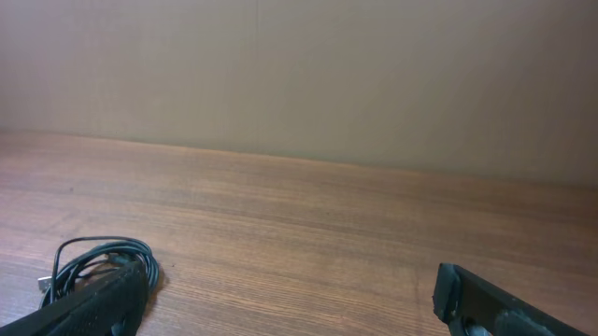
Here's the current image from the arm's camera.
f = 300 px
How far away does point (370, 238) sit from the point where this was shot?
(A) 411 mm (B) 701 mm
Answer: A
Say the depth of point (156, 57).
(A) 287 mm (B) 624 mm
Answer: B
Please determine whether point (183, 214) is closer to the camera than point (350, 66).
(A) Yes (B) No
Answer: A
What's the as-the-crow-flies distance from point (350, 66) to point (79, 140)?
(A) 397 mm (B) 642 mm
Answer: B
Estimate the true distance between point (156, 57) and point (219, 213).
(A) 110 mm (B) 382 mm (C) 205 mm (D) 59 mm
Answer: B
